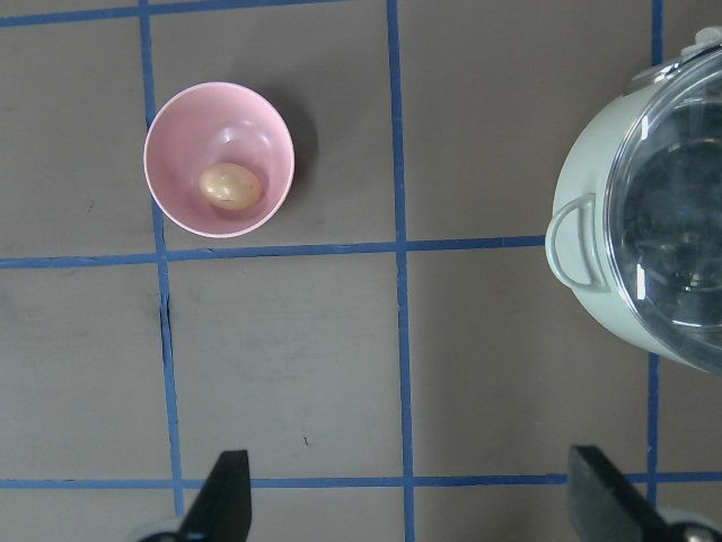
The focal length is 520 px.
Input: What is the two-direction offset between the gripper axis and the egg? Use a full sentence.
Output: The lateral and vertical move bringing the gripper in line with the egg is 13.3 centimeters left and 10.0 centimeters up.
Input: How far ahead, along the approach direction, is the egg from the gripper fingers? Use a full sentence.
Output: The approach-axis offset between the TCP and the egg is 32.6 centimeters.
